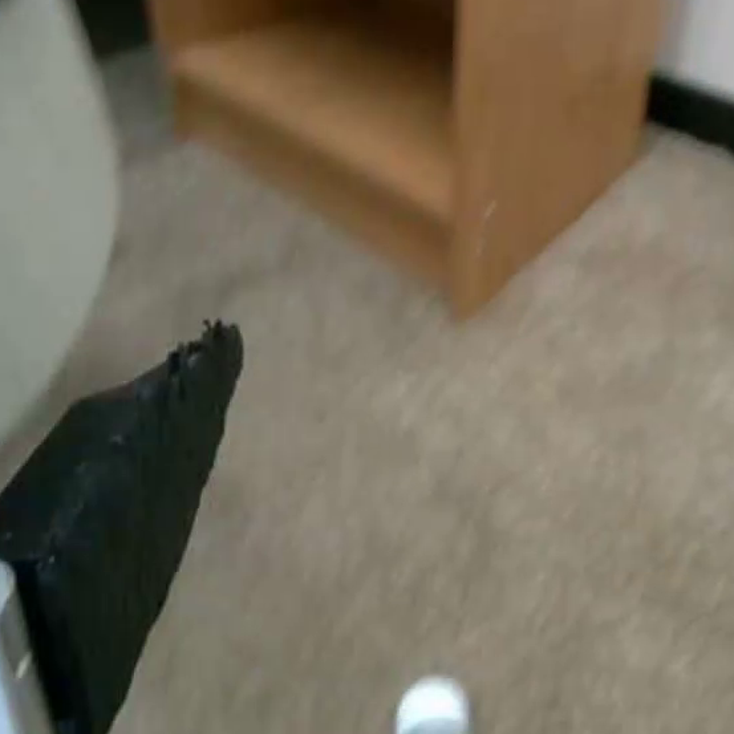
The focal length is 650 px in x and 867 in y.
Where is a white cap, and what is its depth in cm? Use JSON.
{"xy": [432, 714], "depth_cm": 28.3}
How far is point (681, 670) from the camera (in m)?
0.32
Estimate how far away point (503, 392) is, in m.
0.45
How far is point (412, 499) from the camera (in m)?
0.38
